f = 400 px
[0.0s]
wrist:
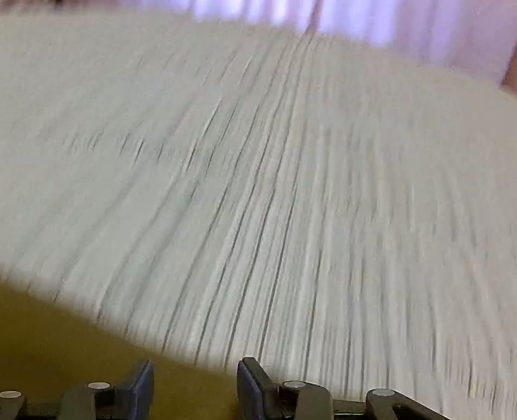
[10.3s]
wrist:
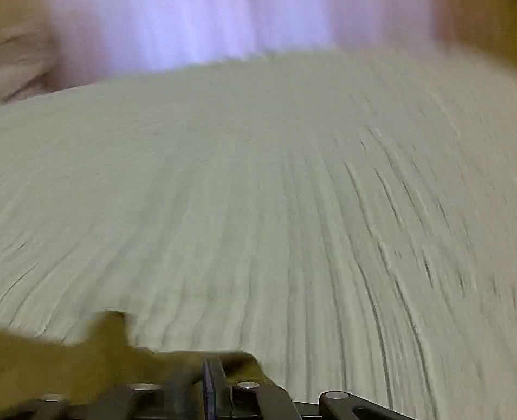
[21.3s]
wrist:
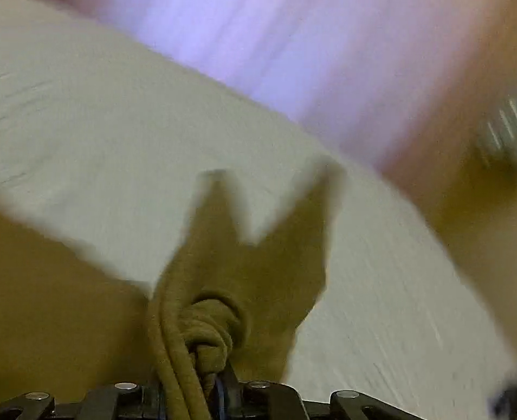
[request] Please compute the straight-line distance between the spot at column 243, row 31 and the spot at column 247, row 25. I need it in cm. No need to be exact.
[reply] 3
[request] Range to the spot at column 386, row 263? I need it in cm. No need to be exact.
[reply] 80
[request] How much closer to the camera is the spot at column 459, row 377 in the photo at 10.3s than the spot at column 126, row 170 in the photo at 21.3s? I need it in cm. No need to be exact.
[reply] 39
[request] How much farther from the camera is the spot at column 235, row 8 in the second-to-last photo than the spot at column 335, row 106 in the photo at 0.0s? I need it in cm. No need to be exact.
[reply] 106
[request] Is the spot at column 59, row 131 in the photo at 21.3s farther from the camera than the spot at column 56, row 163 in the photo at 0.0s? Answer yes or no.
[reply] yes
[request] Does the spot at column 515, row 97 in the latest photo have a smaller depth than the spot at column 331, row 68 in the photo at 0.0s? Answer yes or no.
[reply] no
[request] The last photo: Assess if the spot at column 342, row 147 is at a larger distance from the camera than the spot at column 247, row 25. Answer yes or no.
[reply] yes
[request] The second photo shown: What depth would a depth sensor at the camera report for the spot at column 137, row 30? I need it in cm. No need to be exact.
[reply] 163
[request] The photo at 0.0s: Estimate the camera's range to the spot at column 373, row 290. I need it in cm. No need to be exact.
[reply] 26
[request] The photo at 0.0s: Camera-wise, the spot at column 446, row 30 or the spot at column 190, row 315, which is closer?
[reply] spot at column 190, row 315
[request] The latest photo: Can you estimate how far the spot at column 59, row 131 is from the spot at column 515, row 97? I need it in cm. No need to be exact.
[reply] 208
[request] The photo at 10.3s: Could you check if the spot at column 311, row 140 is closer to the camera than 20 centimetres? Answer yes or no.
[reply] no
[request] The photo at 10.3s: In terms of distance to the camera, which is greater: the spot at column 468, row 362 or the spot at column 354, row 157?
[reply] spot at column 354, row 157
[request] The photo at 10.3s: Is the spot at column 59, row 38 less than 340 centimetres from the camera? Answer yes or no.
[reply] yes
